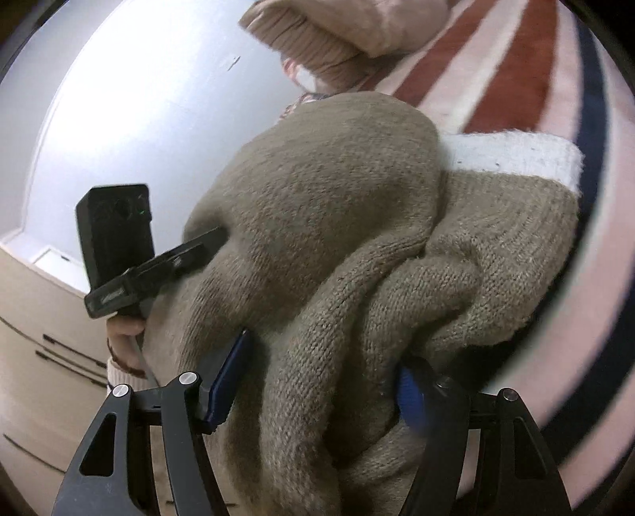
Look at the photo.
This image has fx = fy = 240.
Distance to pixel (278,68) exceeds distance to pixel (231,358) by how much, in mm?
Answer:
1440
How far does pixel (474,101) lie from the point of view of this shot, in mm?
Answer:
158
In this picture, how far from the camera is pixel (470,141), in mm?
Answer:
152
